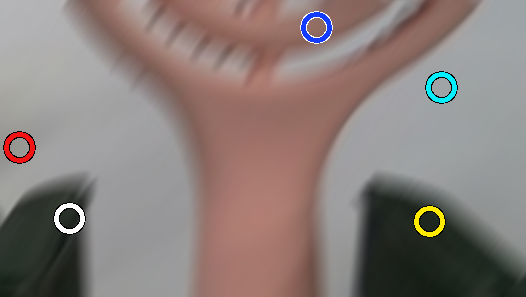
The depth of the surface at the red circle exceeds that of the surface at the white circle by 192 mm.
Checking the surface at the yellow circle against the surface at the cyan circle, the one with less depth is the surface at the yellow circle.
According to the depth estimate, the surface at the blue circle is 102 mm from the camera.
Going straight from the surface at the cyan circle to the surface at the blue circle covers 250 mm.
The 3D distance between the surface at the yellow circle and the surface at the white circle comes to 50 mm.
